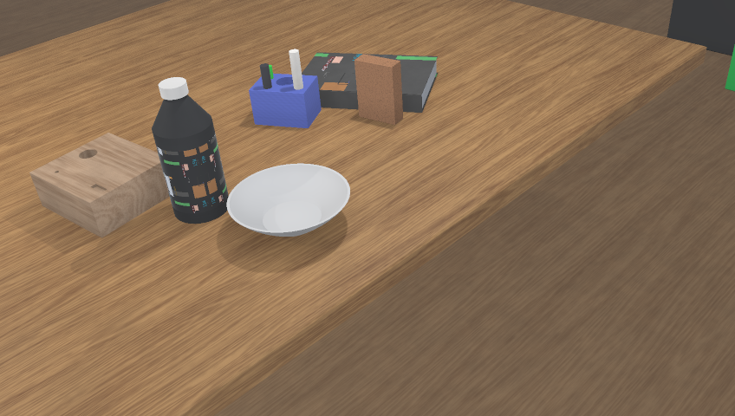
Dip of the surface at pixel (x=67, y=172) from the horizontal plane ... 0 degrees
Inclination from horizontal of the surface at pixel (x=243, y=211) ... 42 degrees
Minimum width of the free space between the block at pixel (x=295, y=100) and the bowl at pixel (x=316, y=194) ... 155mm
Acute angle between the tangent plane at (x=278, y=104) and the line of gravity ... 0 degrees
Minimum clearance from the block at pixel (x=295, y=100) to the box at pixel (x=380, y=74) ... 62mm
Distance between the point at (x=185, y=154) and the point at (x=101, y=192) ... 116mm
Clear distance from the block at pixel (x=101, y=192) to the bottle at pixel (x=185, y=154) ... 21mm
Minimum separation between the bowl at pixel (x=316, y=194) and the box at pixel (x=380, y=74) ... 181mm
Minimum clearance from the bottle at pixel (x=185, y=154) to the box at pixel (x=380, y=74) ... 249mm
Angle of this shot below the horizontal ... 34 degrees
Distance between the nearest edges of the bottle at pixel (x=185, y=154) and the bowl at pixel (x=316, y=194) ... 17mm
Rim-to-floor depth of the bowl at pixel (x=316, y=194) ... 30mm
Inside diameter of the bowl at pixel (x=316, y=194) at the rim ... 134mm
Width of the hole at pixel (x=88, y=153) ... 23mm
